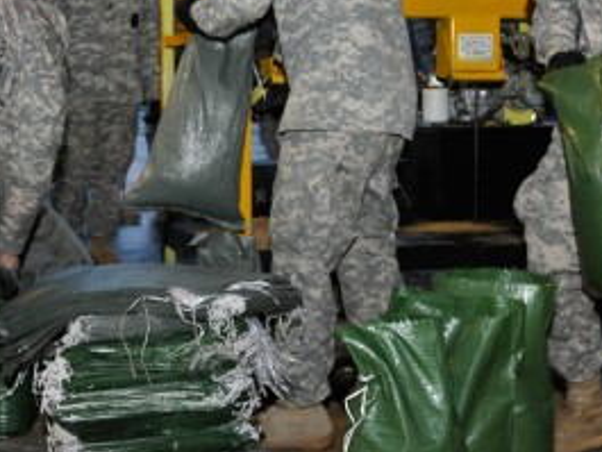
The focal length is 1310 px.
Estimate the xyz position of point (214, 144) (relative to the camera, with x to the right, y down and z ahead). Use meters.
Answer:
(-0.27, -0.25, 4.03)

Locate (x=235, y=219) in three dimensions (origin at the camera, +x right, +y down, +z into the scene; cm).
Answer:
(-21, -2, 412)

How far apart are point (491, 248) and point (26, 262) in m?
1.69

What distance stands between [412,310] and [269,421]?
130cm

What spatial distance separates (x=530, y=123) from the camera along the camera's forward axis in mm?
5190

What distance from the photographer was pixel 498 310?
2.73 metres

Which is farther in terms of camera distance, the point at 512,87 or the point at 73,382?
the point at 512,87

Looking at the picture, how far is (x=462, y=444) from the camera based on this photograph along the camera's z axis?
103 inches

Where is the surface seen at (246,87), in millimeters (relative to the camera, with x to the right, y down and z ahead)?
(-169, -430, 4069)

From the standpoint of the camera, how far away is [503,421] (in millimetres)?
2785

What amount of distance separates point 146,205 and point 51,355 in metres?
0.89

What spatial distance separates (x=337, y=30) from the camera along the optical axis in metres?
3.77

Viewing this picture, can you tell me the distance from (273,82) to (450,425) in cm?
222

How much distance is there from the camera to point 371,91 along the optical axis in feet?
12.3

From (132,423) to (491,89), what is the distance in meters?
2.48

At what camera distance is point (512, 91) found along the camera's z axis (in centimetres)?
519

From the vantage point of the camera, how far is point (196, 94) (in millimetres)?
4050

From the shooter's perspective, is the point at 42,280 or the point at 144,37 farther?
the point at 144,37

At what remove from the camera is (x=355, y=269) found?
4020 mm

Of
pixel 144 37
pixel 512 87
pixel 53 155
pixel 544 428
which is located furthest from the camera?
pixel 144 37

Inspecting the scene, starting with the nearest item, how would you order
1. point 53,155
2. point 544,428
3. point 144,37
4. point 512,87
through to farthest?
1. point 544,428
2. point 53,155
3. point 512,87
4. point 144,37

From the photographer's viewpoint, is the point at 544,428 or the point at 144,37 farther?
the point at 144,37

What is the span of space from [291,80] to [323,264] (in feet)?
1.79
